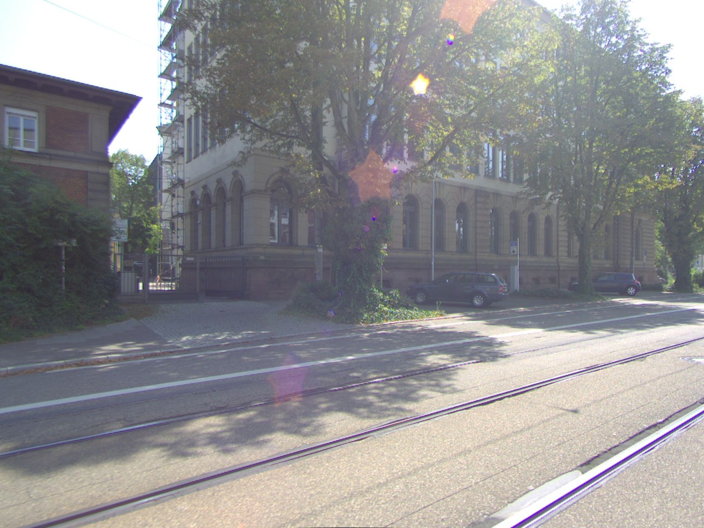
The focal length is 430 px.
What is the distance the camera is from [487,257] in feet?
91.5

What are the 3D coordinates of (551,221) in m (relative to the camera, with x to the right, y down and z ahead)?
(15.24, -3.14, 33.18)

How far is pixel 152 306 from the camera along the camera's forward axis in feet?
47.9

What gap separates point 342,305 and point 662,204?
30780 mm

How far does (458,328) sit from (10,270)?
418 inches

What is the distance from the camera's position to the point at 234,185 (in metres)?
21.1

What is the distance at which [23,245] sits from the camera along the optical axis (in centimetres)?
1007

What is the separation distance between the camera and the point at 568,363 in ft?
22.2

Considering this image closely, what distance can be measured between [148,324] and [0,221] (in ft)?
12.8

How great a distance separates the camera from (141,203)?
61394 millimetres

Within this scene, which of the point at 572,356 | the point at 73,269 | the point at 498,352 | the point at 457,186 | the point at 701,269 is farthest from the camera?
the point at 701,269

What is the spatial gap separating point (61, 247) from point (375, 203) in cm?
889

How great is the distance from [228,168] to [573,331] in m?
16.5

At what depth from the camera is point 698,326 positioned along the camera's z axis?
1079cm

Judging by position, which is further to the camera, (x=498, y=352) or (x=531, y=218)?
(x=531, y=218)

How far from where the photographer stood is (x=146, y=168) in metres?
61.6

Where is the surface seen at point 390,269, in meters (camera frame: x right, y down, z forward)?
(2.01, 0.30, 22.77)

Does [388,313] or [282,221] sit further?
[282,221]

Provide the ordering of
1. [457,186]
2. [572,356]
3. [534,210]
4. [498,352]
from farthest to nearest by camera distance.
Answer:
[534,210], [457,186], [498,352], [572,356]

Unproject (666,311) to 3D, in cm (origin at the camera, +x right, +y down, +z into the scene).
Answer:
(1034, 151, 1429)

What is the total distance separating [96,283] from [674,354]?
44.6ft

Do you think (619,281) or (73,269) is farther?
(619,281)

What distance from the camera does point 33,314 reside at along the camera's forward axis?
32.2 ft
